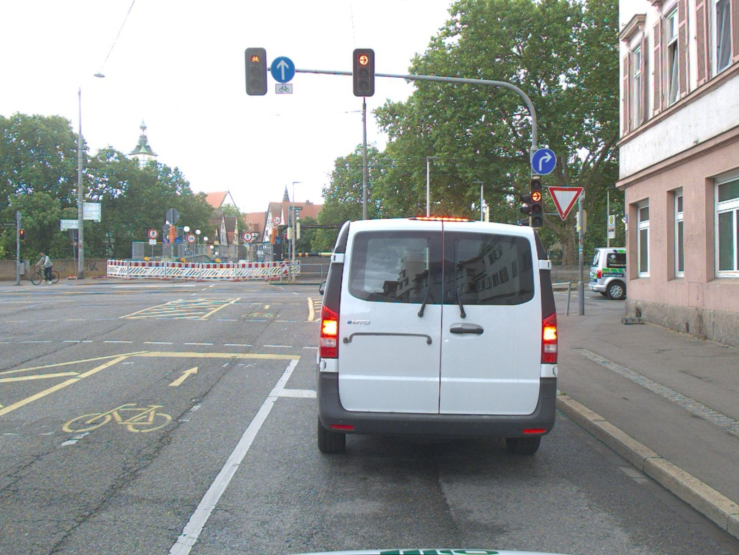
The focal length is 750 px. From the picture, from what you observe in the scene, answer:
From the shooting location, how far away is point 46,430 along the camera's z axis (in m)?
6.84

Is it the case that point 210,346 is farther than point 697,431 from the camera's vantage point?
Yes

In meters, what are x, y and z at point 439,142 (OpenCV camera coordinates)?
(3.91, -7.22, 41.71)

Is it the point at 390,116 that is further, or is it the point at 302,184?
the point at 390,116

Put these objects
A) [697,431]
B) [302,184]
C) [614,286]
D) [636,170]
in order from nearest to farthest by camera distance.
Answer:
[697,431], [636,170], [614,286], [302,184]

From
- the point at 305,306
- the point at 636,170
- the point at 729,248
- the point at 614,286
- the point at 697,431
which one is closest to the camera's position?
the point at 697,431

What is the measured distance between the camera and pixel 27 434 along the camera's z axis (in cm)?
674

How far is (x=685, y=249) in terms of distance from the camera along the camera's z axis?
48.8 feet

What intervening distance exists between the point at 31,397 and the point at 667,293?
42.2 ft

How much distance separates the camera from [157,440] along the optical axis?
663 cm

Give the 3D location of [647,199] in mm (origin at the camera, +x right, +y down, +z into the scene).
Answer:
(6727, -1794, 17766)

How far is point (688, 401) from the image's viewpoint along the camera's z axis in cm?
837

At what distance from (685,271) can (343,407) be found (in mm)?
11938

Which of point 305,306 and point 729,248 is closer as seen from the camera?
point 729,248

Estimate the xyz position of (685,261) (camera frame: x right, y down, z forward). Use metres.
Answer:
(6.42, -0.32, 14.91)

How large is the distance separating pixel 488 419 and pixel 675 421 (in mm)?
2706

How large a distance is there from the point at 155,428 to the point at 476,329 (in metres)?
3.44

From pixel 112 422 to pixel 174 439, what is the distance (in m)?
1.06

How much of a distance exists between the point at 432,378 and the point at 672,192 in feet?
40.7

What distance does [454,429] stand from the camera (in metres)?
5.36

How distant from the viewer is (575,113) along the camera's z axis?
45.4 metres

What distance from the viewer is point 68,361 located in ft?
36.7

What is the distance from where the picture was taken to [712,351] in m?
12.2
